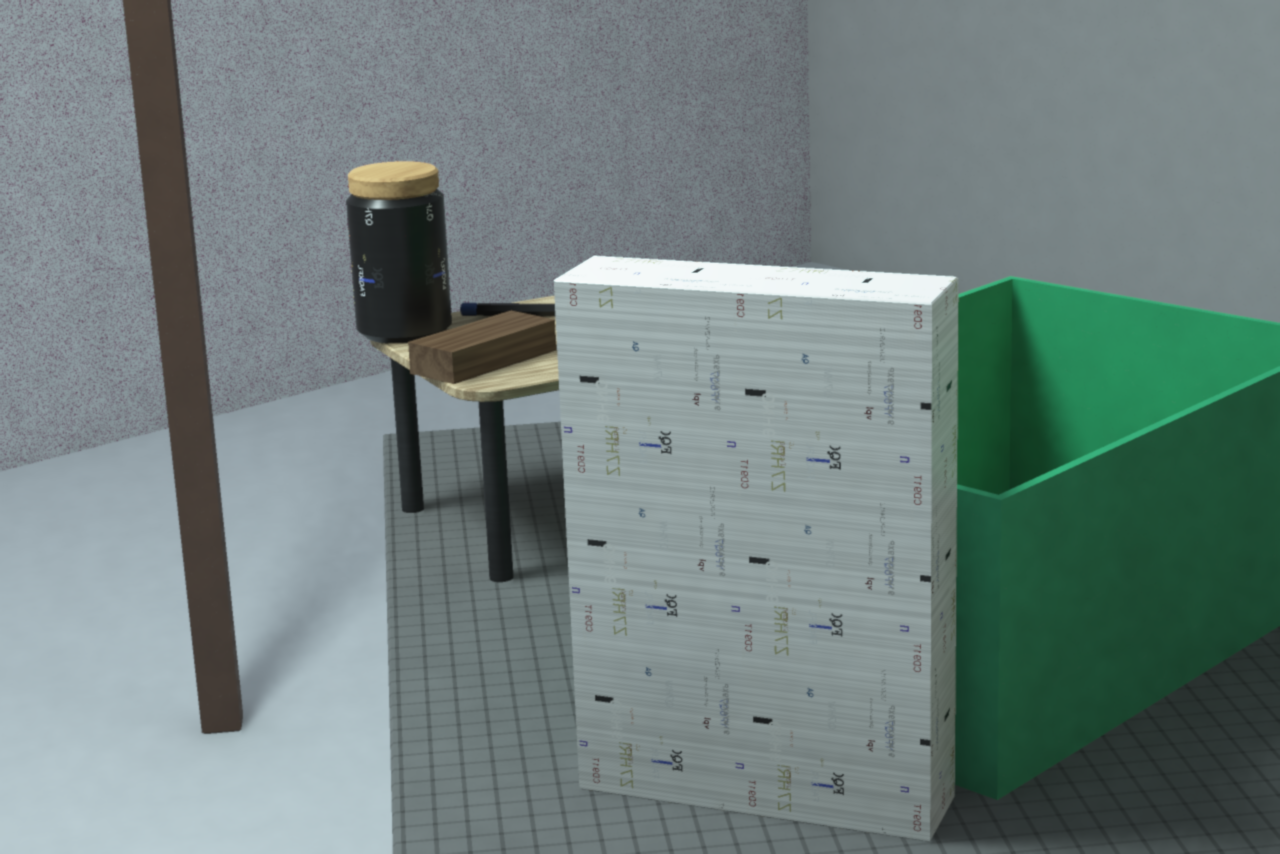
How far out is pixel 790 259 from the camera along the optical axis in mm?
5341

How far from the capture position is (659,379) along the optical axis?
3.675 ft

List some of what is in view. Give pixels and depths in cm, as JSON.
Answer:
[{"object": "jar", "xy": [398, 251], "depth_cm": 154.2}]

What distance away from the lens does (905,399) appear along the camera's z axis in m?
1.074

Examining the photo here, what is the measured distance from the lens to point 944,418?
1.097m

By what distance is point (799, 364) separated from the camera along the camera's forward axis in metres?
1.089

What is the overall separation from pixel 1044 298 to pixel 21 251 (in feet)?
9.415

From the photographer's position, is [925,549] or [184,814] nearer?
[925,549]

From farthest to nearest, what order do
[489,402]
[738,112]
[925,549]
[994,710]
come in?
[738,112] > [489,402] > [994,710] > [925,549]

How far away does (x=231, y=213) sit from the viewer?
14.121 feet

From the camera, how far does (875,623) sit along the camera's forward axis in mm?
1117

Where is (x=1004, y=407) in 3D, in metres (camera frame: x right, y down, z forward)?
(0.259, -0.014, 1.579)

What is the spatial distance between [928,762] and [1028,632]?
9.7cm

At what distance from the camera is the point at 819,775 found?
1.155 meters

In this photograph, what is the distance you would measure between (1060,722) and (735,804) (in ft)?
0.614

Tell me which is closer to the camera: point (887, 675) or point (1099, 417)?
point (887, 675)

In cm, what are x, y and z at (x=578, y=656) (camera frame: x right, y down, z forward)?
(-3.3, 12.3, 118.8)

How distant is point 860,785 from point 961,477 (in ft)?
1.472
